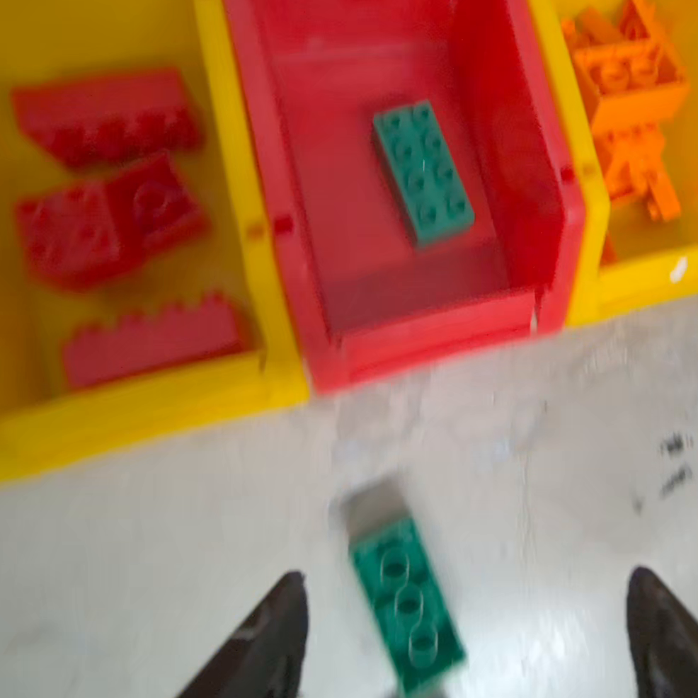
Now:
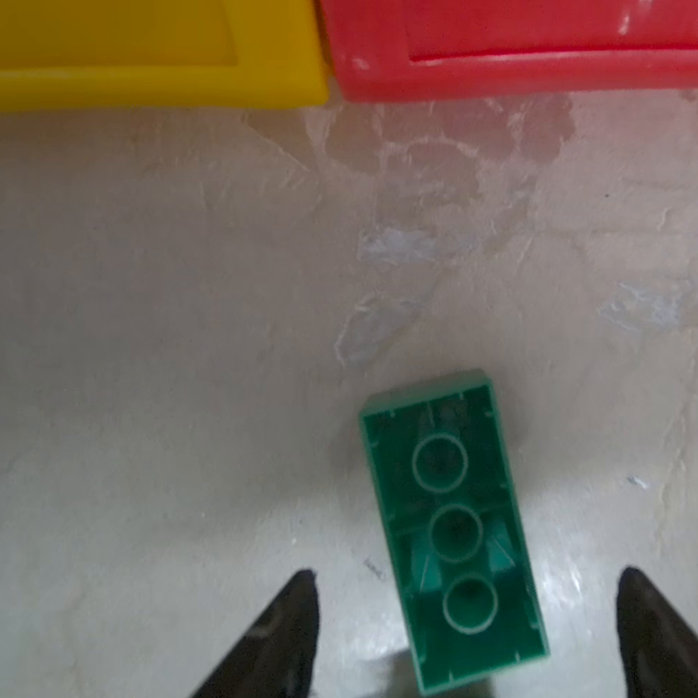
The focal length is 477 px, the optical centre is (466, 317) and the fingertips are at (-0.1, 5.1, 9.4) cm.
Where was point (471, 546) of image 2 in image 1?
[418, 612]
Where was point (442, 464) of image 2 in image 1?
[396, 569]
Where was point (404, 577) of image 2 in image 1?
[385, 640]
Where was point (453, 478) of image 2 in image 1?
[403, 575]
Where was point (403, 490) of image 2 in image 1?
[378, 590]
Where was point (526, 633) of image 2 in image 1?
[456, 652]
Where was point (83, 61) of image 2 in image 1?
[194, 417]
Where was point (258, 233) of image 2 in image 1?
[272, 465]
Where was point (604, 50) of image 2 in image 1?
[440, 347]
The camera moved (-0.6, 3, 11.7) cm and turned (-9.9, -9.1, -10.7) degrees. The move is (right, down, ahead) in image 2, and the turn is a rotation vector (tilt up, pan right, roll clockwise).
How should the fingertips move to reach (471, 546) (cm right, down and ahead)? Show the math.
Match in image 1: (418, 612)
Lens distortion: small, but non-square pixels can throw off triangulation
Depth by eye ≈ 11.3 cm
Right of the camera ≈ 0.1 cm
Down from the camera ≈ 5.1 cm
From the fingertips = (right, down, depth) - fingertips = (0.1, 5.1, 11.3) - (-0.1, 5.1, 9.4) = (0.2, 0.0, 1.9) cm
Between the fingers? no
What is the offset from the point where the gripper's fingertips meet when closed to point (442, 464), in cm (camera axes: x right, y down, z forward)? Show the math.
Match in image 1: (396, 569)
Lens distortion: small
With the camera's turn undone = (396, 569) rotated by (9.9, 9.1, 10.7) degrees = (440, 460)
Parallax in y = 460 - 464 = -4 px, too small to triangulate
Depth by eye ≈ 11.3 cm
Right of the camera ≈ -0.6 cm
Down from the camera ≈ 3.3 cm
From the fingertips = (right, down, depth) - fingertips = (-0.6, 3.3, 11.3) - (-0.1, 5.1, 9.4) = (-0.5, -1.8, 1.9) cm
Between the fingers? no
